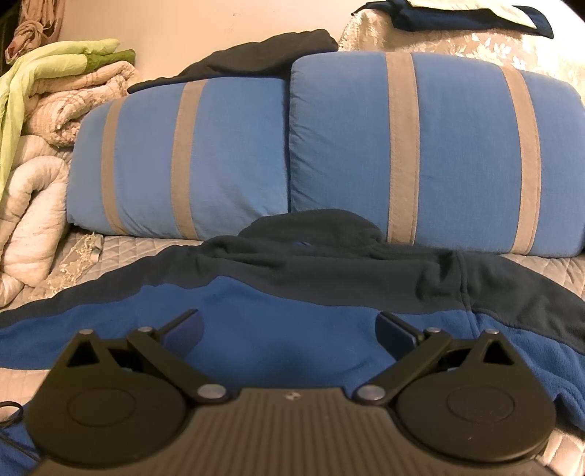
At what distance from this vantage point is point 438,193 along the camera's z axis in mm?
341

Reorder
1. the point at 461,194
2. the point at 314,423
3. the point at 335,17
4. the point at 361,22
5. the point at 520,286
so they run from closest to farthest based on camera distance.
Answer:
the point at 314,423 → the point at 520,286 → the point at 461,194 → the point at 361,22 → the point at 335,17

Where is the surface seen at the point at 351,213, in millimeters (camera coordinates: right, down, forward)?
(85, -51, 381)

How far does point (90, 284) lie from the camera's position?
1.142 feet

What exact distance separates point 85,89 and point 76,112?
8.6 cm

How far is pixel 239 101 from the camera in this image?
0.414 meters

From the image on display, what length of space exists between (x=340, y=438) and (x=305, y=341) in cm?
22.1

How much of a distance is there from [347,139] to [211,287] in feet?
0.895

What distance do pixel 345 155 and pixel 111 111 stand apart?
1.659 ft

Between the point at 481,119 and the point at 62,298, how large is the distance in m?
0.700

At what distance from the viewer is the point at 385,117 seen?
13.44 inches

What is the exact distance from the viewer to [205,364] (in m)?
0.239

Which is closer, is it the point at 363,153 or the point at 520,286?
the point at 520,286

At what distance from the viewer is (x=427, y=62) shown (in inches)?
12.19

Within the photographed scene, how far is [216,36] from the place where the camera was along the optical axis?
2.011 feet

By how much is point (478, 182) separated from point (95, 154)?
2.367ft

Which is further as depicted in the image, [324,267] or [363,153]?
[363,153]

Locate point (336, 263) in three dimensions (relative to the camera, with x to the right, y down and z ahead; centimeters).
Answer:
(5.2, 1.7, 31.6)

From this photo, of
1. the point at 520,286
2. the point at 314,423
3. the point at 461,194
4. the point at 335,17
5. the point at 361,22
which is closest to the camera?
the point at 314,423

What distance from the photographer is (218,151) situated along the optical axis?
423 mm

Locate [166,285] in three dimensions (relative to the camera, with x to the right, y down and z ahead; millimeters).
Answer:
(-163, 46, 328)

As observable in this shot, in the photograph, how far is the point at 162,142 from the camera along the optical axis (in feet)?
1.427

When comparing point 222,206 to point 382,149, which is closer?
point 382,149
